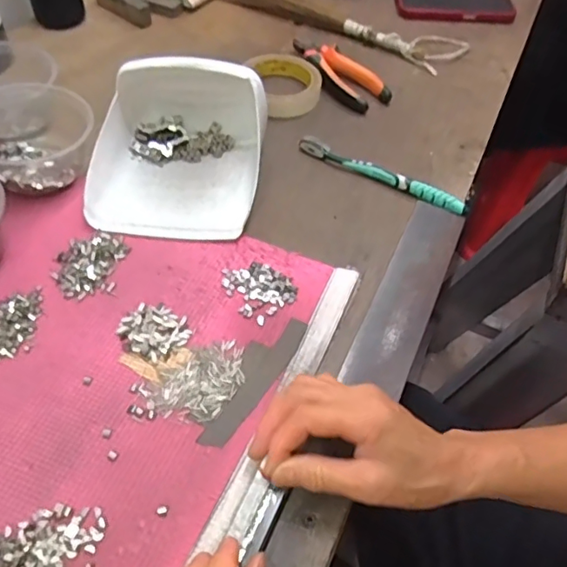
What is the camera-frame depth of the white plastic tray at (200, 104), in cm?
51.7
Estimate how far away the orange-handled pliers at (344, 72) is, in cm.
66.8
